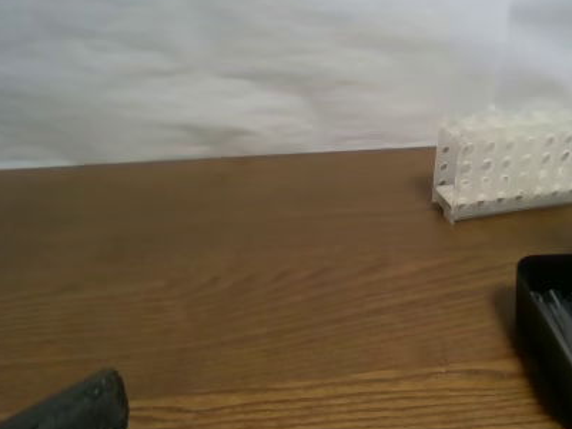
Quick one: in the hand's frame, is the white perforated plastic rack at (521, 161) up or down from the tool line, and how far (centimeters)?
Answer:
down by 7.2
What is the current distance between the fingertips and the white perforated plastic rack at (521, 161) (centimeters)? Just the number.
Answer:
41.9
